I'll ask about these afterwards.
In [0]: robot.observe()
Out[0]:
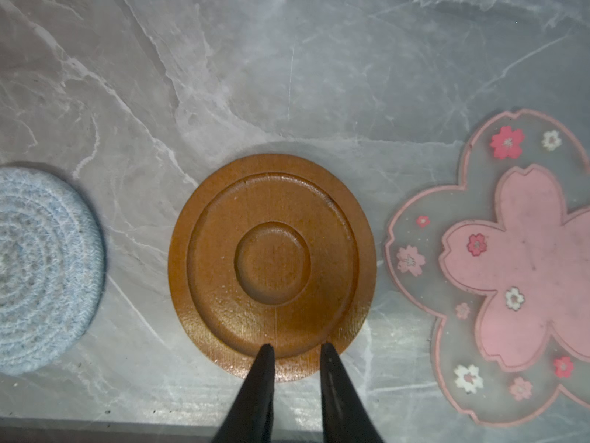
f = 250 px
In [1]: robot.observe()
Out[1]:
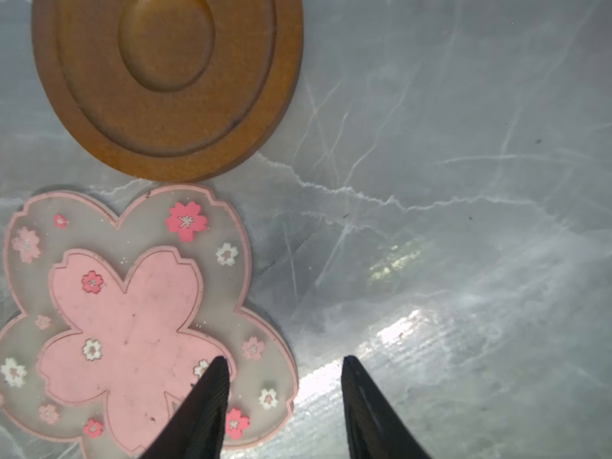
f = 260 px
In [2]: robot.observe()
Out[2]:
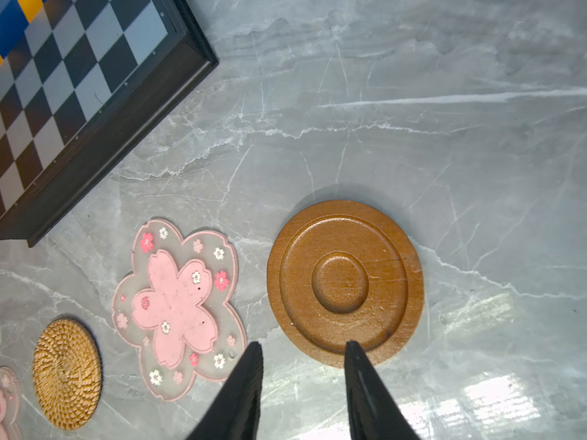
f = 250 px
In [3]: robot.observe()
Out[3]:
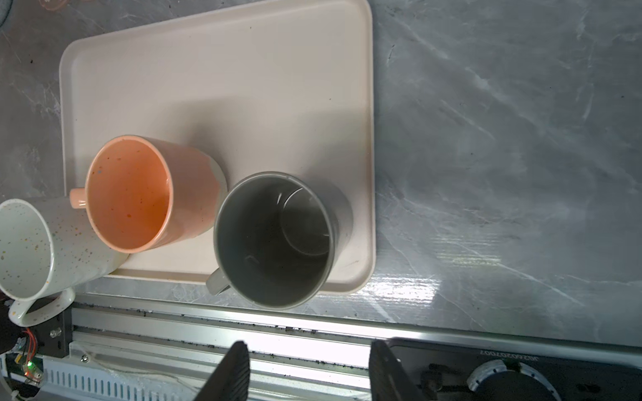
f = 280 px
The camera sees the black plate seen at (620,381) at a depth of 231mm.
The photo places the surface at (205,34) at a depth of 298mm.
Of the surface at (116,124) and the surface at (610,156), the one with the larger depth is the surface at (116,124).
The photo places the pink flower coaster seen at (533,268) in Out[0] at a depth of 133mm.
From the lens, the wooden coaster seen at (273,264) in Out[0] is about 138mm away.
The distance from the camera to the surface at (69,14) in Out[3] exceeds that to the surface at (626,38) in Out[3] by 117mm.
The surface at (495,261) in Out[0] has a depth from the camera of 134mm.
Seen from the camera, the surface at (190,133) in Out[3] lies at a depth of 309mm.
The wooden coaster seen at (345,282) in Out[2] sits 177mm from the camera.
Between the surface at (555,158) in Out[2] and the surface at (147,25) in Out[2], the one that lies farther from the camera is the surface at (147,25) in Out[2].
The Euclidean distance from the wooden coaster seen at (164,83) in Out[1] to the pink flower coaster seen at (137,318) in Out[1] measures 100mm.
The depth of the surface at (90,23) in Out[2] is 228mm.
